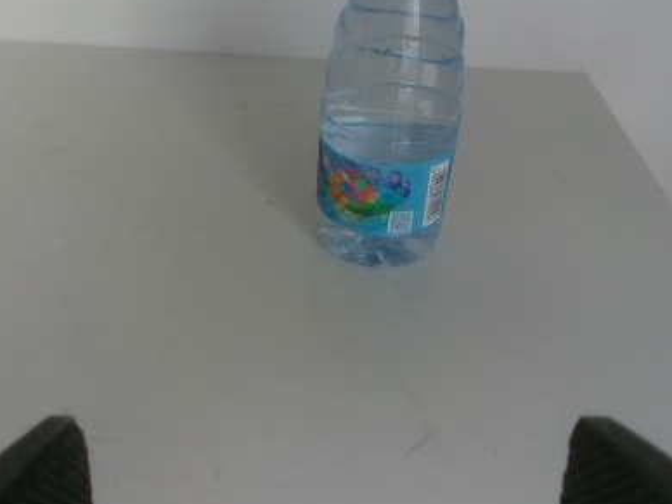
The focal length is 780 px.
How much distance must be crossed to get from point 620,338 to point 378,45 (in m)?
0.17

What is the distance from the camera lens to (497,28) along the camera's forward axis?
598 mm

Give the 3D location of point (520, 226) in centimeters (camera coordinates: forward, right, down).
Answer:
(43.6, 10.0, -1.4)

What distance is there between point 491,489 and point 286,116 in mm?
314

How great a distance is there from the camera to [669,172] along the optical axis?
0.67 metres

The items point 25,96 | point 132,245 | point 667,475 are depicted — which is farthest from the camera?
point 25,96

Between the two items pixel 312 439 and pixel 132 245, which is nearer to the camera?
pixel 312 439

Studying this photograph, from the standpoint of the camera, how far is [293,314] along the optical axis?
359 millimetres

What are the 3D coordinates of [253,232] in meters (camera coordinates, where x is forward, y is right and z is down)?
(0.413, -0.044, -0.010)

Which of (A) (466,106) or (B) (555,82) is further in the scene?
(B) (555,82)

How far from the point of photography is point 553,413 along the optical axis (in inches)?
12.71

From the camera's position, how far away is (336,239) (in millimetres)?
390

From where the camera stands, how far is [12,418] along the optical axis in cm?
29.6

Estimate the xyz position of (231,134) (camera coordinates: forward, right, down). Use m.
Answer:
(0.504, -0.068, -0.076)

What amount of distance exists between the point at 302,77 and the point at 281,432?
0.35 meters

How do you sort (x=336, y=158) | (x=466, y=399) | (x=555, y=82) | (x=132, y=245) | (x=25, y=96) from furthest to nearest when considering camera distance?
(x=555, y=82) → (x=25, y=96) → (x=132, y=245) → (x=336, y=158) → (x=466, y=399)

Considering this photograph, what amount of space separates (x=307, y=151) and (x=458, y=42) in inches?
6.35

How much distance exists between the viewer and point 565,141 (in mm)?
527

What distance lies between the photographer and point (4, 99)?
0.52 m

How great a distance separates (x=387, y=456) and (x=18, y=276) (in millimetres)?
196

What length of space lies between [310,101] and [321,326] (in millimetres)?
243

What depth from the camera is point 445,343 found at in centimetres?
35.2

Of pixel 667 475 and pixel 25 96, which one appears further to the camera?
pixel 25 96
